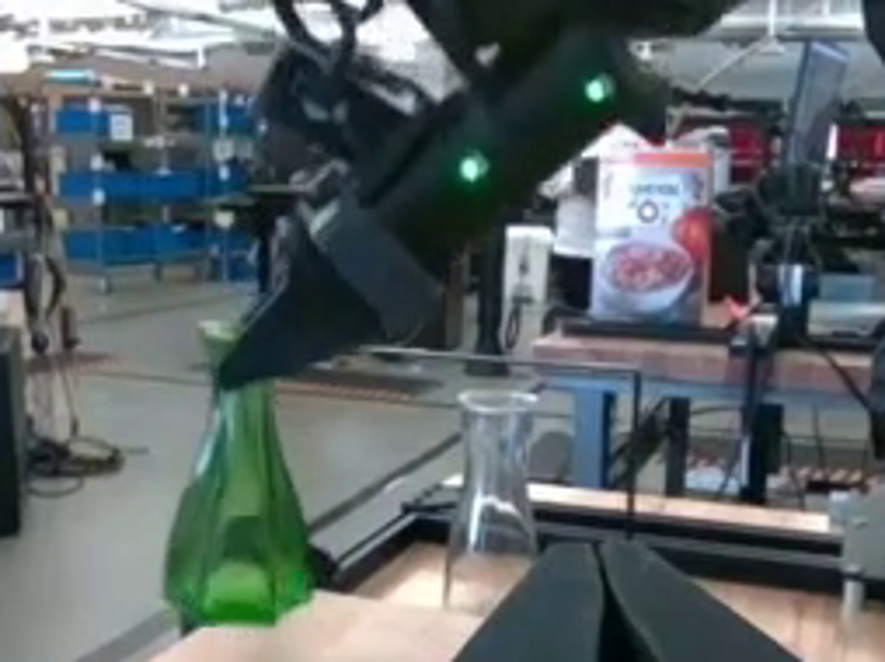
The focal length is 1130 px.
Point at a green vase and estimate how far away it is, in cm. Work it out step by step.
Pixel: (238, 548)
Edges: (229, 393), (240, 622)
Size in the image = √((240 - 229)² + (622 - 393)²) = 229 px
Real size ≈ 10.5 cm
Depth = focal length · real size / size in the image = 1130 · 10.5 / 229 = 51.8 cm
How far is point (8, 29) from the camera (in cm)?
510.4
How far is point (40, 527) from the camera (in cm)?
356.4
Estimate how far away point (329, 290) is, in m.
0.459
